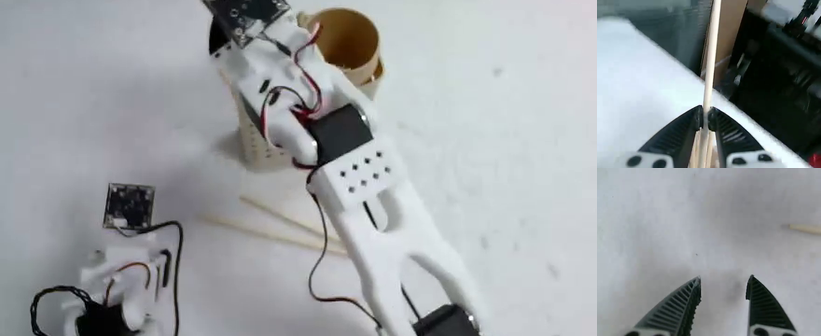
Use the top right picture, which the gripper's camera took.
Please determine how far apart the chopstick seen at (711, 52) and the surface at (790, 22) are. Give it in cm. 111.8 cm
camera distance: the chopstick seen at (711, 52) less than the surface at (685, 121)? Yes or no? no
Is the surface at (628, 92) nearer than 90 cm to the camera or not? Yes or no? yes
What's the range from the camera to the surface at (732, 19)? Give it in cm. 119.6 cm
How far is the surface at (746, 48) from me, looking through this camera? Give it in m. 1.846 m
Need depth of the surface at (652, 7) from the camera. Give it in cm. 73.6 cm
